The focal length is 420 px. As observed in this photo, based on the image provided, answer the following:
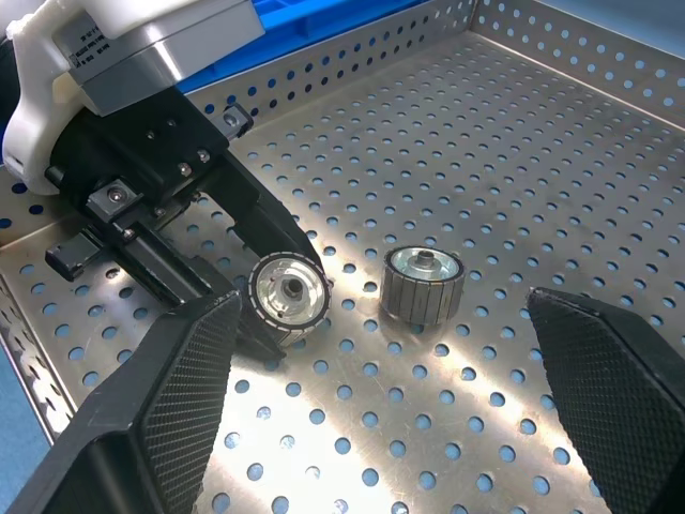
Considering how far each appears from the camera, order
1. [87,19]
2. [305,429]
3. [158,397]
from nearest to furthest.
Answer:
[158,397] → [87,19] → [305,429]

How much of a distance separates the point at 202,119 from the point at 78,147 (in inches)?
1.75

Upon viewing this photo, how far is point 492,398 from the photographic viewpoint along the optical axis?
7.59 inches

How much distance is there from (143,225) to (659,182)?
32.9cm

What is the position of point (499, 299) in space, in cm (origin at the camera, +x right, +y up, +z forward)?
(8.9, -2.3, 22.4)

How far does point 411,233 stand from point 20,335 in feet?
0.638

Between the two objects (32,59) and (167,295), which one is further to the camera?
(167,295)

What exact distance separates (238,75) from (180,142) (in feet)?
0.436

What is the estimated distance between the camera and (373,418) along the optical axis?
0.601 ft

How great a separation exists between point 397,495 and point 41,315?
0.180m

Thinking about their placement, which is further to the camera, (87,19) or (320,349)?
(320,349)

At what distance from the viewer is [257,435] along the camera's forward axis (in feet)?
0.569

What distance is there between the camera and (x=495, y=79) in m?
0.359

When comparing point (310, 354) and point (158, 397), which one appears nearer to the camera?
point (158, 397)

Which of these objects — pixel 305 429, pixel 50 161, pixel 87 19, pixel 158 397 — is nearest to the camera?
pixel 158 397

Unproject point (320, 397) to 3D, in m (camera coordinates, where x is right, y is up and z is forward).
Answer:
(-0.006, -0.062, 0.185)

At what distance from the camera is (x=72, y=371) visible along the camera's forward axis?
0.183 metres

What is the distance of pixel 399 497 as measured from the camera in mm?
164

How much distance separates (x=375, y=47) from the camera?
338 millimetres

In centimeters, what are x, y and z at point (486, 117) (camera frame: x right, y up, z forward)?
(11.9, 10.8, 32.5)

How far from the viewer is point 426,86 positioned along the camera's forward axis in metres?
0.348

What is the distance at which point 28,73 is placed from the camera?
0.116 m

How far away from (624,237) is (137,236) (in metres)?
0.274
